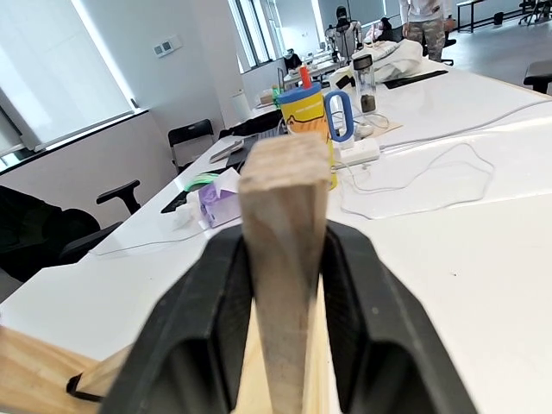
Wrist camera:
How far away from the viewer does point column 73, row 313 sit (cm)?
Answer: around 44.9cm
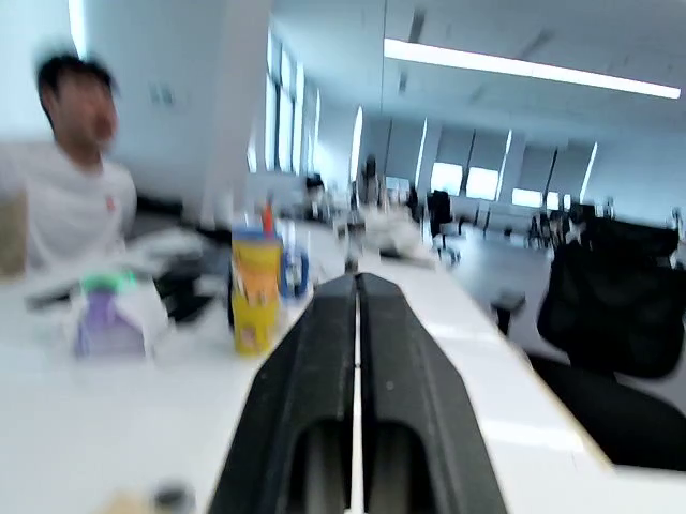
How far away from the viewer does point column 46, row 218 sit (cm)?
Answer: around 86.5cm
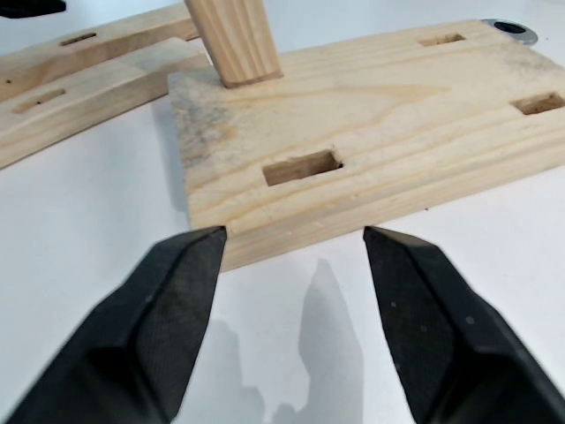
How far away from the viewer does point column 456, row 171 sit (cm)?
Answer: around 12.0cm
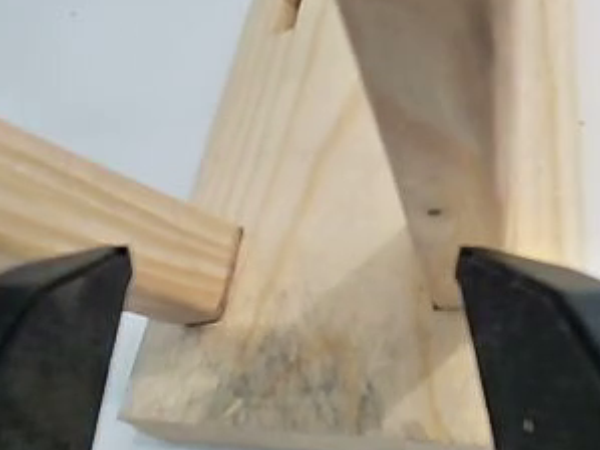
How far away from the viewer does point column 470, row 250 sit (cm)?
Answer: around 9.4cm
